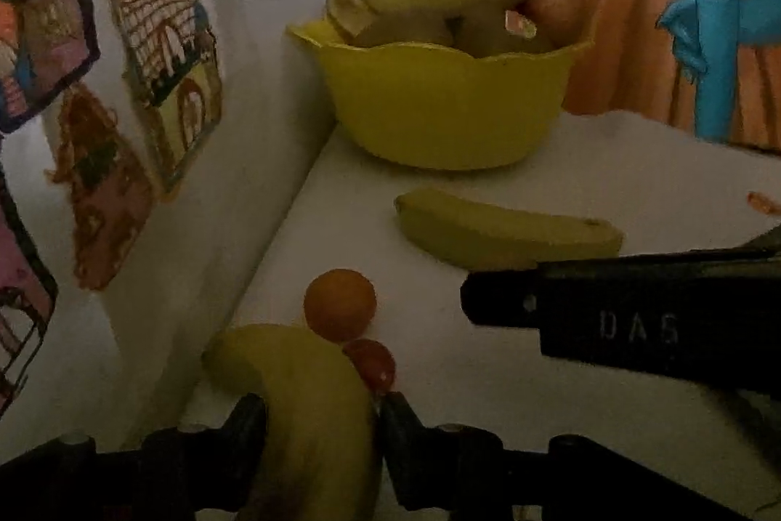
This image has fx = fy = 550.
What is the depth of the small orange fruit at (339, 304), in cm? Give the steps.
True span ≈ 3.1 cm
Edges: (307, 288), (371, 320)
Apparent span = √((371 - 307)² + (320 - 288)²) = 72 px
Distance from the camera = focal length × true span / apparent span = 550 × 3.1 / 72 = 23.7 cm
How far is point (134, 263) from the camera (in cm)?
17.2
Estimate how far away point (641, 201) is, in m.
0.32
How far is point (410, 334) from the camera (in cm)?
24.4
